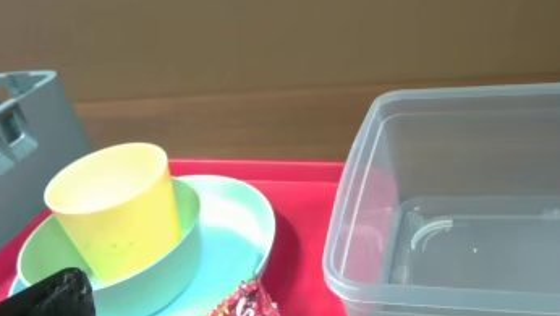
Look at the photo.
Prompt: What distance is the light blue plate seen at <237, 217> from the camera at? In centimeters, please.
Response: Roughly 40.3 centimeters.

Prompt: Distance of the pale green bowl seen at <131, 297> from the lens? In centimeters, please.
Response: The pale green bowl seen at <131, 297> sits about 31.3 centimeters away.

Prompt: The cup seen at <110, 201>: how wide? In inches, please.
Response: About 2.5 inches across.

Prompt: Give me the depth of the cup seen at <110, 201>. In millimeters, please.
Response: I'd say 332 millimeters.

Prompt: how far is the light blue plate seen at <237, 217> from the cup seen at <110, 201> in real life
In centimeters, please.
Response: Just about 10.0 centimeters.

